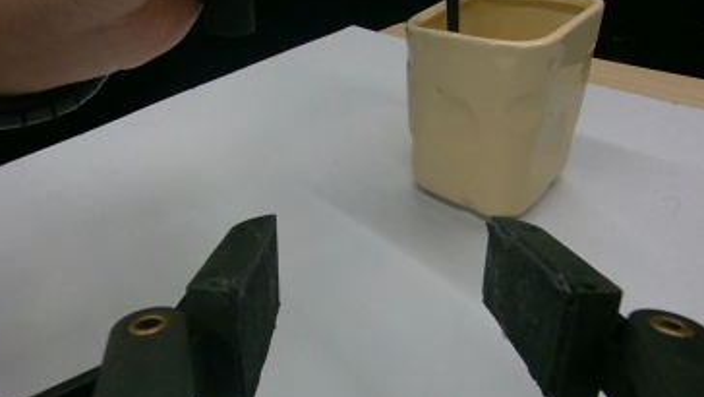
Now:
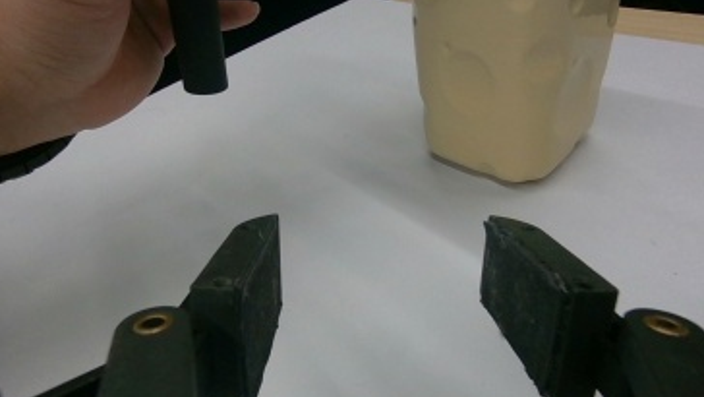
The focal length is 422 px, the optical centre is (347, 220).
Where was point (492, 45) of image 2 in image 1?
[479, 94]
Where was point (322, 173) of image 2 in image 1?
[312, 196]
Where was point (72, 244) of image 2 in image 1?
[61, 252]
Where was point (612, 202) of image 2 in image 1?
[579, 240]
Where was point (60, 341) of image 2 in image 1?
[47, 349]
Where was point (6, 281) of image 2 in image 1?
out of view
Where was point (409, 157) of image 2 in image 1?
[396, 187]
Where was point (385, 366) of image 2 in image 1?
[369, 385]
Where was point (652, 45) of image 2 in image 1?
[620, 97]
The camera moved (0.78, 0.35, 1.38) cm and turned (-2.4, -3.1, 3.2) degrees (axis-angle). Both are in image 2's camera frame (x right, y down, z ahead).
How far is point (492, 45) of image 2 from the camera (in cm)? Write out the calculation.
Same point in image 1: (479, 94)
Lens distortion: small
Without the rotation = (479, 94) rotated by (2.4, 3.1, -3.2) degrees = (499, 64)
Shift in y = 64 - 45 = 19 px
Pixels from centre = 64 - 220 = -156 px
Depth = (focal length * move down - pixels from centre * move ahead) / shift = (422 * 0.35 - (-156) * 1.38) / 19 = (147.7 - (-215.28)) / 19 = 362.98 / 19 = 19.1 cm
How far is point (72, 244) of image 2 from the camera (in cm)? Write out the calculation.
Same point in image 1: (61, 252)
Lens distortion: small
Without the rotation = (61, 252) rotated by (2.4, 3.1, -3.2) degrees = (96, 248)
Shift in x = 96 - 72 = 24 px
Pixels from centre = 96 - 347 = -251 px
Depth = (focal length * move right - pixels from centre * move ahead) / shift = (422 * 0.78 - (-251) * 1.38) / 24 = (329.16 - (-346.38)) / 24 = 675.54 / 24 = 28.1 cm
